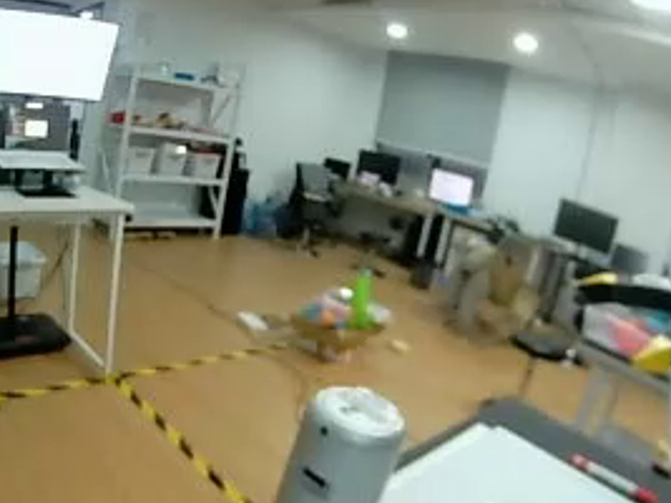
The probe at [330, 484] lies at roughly 21.9 cm from the camera.
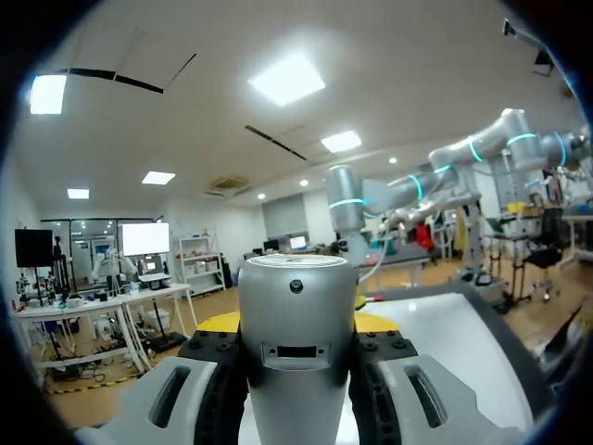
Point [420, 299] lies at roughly 57.6 cm from the camera.
